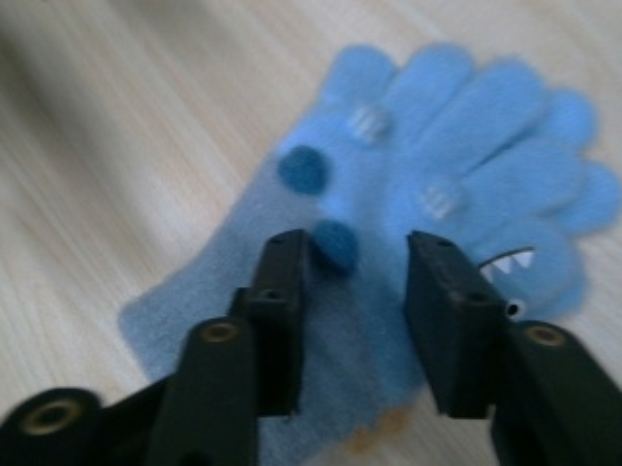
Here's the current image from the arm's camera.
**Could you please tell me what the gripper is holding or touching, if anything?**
The gripper's open jaws are over the blue gloves, but it isn't clear whether they are touching them.

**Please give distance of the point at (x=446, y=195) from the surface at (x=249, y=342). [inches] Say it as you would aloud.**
Three inches

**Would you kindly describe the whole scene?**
Soft blue gloves rest on a light wood-grain surface, decorated with darker blue pompoms and a small face with white pointed teeth and an eye. The two black jaws of a gripper reach in from the bottom of the view, spread apart over the gloves. The picture is somewhat blurry, and there is a dark shadow towards the upper left.

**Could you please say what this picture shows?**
It shows fuzzy blue children's gloves with a cartoon creature design, lying on a pale wood-grain surface beneath a black gripper.

